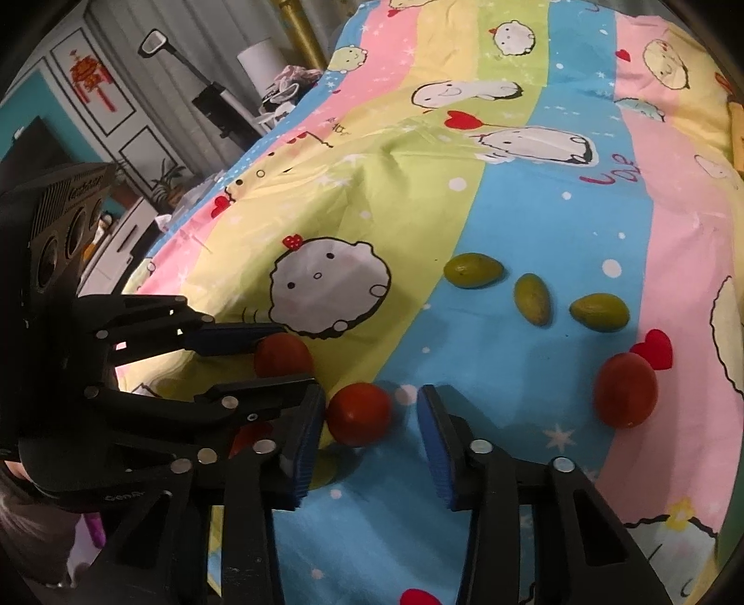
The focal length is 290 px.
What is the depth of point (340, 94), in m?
0.401
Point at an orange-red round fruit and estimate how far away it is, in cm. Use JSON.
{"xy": [360, 413], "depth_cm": 11.2}
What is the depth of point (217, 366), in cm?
14.9
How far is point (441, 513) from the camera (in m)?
0.097
